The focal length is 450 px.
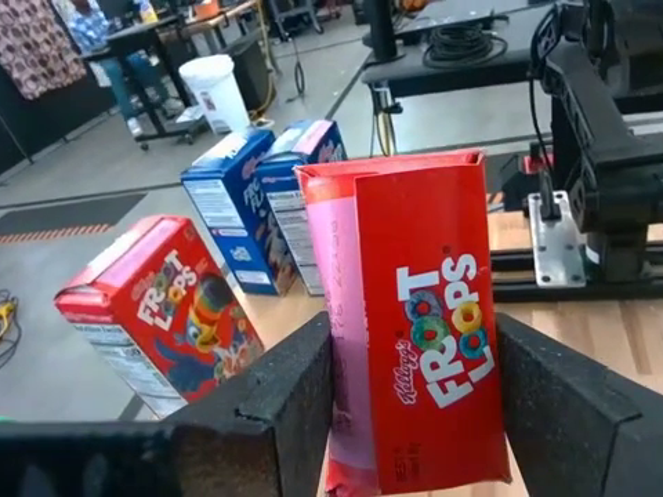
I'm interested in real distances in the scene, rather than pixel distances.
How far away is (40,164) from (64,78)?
1.032 m

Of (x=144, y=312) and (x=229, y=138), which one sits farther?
(x=229, y=138)

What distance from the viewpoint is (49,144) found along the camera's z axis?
5.020 meters

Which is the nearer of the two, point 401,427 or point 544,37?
point 401,427

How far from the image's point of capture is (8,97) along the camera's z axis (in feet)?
15.306

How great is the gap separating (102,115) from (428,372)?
20.657 ft

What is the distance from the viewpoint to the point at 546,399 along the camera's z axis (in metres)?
0.073

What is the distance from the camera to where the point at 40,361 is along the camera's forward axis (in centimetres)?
216.4

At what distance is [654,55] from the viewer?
291mm

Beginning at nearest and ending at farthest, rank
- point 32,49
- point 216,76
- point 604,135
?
point 604,135
point 216,76
point 32,49

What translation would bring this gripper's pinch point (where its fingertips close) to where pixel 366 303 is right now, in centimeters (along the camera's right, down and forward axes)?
(-1.3, -0.9, -1.9)

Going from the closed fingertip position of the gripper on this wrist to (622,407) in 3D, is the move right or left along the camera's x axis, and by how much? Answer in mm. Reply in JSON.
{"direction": "right", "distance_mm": 20}

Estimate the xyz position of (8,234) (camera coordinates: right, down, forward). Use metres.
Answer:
(-2.387, -0.107, 3.536)

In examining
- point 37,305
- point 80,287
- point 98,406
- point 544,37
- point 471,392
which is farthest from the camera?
point 37,305

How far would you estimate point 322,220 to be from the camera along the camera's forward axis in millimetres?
92

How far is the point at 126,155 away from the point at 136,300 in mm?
4518

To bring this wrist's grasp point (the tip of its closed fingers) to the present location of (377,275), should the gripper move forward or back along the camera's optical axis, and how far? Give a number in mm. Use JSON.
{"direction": "back", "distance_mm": 19}

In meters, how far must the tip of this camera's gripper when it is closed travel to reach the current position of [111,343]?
0.194

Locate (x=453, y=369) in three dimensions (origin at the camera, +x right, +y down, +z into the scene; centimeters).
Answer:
(2.5, 2.5, 9.1)

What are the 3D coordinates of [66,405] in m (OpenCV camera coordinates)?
(-1.052, 0.628, 1.873)

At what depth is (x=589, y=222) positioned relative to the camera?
1.325ft

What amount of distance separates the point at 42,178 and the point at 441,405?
16.924 feet

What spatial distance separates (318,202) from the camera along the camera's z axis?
92mm

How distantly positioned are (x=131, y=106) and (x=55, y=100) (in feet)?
4.663

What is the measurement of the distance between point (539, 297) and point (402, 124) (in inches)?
117.04

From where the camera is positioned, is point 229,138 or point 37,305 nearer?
point 229,138

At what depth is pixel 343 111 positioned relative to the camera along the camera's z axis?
3.644m
